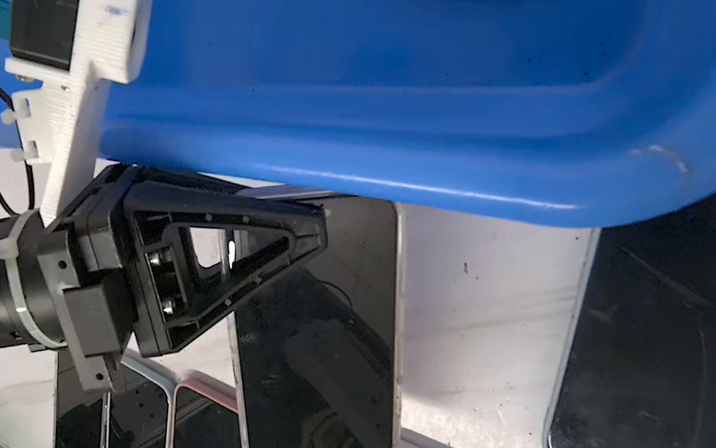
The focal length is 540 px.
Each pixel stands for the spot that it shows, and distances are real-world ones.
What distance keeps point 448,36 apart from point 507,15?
25 mm

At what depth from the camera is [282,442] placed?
294 millimetres

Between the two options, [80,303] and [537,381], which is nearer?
[80,303]

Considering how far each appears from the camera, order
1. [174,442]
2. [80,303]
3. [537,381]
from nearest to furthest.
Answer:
[80,303] < [537,381] < [174,442]

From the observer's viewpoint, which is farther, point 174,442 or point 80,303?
point 174,442

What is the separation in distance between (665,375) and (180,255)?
0.208 m

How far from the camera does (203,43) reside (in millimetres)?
345

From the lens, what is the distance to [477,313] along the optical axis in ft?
0.981

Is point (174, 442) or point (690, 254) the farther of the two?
point (174, 442)

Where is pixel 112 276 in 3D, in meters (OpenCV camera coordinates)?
(-0.087, 0.017, 0.177)

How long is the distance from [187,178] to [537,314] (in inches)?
7.11

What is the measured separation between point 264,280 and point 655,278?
162 millimetres

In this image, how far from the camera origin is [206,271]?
208 millimetres

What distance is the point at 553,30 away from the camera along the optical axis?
267 mm

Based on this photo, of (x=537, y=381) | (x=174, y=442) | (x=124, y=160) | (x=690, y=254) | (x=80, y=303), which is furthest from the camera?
(x=174, y=442)

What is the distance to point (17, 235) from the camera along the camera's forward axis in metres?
0.182

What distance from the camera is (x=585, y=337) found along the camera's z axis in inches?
10.89

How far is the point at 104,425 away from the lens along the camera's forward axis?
0.429 metres

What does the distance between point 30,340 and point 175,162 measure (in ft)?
0.296

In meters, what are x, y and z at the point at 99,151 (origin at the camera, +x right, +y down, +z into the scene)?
(-0.105, -0.029, 0.204)

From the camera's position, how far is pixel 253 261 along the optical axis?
20.5 cm

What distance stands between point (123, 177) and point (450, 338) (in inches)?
7.50

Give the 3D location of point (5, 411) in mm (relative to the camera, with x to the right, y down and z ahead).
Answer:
(-392, 197, 512)
